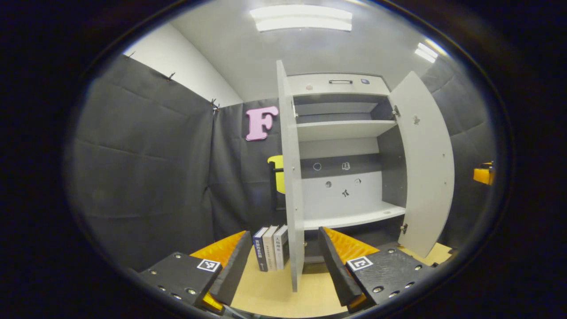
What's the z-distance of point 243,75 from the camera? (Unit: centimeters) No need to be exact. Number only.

38

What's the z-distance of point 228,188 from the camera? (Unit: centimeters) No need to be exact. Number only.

23

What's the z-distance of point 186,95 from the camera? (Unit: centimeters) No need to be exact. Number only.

19

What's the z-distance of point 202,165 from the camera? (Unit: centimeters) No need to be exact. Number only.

23

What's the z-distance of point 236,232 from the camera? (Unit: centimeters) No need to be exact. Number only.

22

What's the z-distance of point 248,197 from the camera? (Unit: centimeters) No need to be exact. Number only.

22

